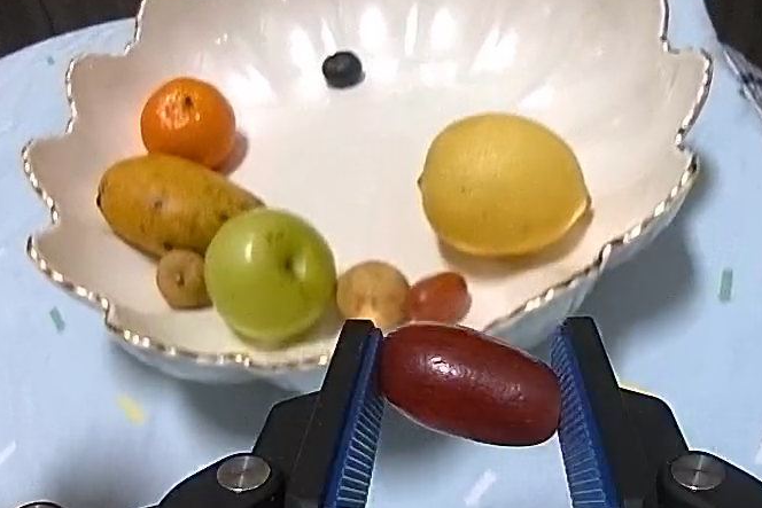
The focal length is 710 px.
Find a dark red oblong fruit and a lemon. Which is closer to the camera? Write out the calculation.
Dark red oblong fruit: at (458, 380), depth ≈ 10.3 cm
Lemon: at (503, 188), depth ≈ 24.6 cm
Compare the depths: 10.3 < 24.6
Closer to the camera: dark red oblong fruit
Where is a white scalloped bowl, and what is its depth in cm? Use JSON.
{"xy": [458, 23], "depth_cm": 37.4}
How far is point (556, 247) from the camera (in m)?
0.270
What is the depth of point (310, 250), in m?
0.242
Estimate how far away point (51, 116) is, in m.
0.383
